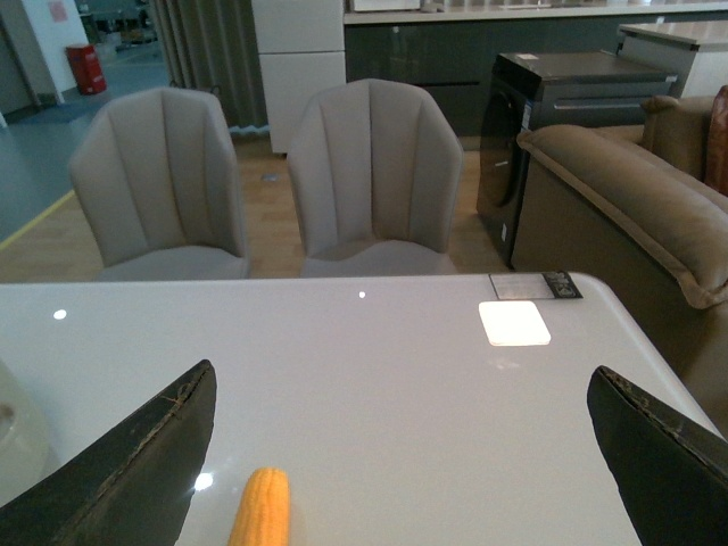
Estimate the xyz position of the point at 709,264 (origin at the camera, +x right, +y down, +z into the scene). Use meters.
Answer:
(0.696, -0.028, 0.905)

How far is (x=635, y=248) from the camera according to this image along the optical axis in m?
1.13

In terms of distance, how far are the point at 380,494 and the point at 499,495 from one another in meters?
0.12

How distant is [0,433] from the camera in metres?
0.39

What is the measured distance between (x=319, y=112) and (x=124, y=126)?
514 mm

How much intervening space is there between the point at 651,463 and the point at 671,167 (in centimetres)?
152.0

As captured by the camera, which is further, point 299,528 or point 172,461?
point 299,528

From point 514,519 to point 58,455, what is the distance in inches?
18.60

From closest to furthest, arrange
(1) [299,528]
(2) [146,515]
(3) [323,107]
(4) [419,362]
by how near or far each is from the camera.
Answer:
1. (2) [146,515]
2. (1) [299,528]
3. (4) [419,362]
4. (3) [323,107]

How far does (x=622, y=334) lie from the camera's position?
65.2cm

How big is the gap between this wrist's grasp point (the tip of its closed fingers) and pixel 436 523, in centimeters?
38.5

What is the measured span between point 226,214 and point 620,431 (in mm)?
1265

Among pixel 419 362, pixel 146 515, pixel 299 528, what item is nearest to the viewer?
pixel 146 515

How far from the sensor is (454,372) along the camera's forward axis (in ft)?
1.94

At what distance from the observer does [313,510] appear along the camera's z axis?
0.42 m

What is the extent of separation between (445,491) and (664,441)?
1.363 feet

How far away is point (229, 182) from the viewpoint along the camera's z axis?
1.20 meters

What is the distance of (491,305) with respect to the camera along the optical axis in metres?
0.71

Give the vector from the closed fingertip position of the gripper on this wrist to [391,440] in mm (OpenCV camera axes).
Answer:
(23, 158, 401)

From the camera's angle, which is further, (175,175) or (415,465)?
(175,175)

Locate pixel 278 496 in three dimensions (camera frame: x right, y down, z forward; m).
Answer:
(-0.075, 0.189, 0.391)

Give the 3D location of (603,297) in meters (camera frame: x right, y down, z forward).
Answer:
(0.388, 0.031, 0.732)

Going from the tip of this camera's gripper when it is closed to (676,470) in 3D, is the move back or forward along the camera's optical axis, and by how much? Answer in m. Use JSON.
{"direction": "back", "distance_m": 0.025}

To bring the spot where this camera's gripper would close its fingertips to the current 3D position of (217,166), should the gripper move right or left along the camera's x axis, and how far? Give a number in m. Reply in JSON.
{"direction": "left", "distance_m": 0.393}

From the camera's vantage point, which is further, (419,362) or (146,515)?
(419,362)

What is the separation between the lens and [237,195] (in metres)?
1.24

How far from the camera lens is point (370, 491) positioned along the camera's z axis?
0.44 metres
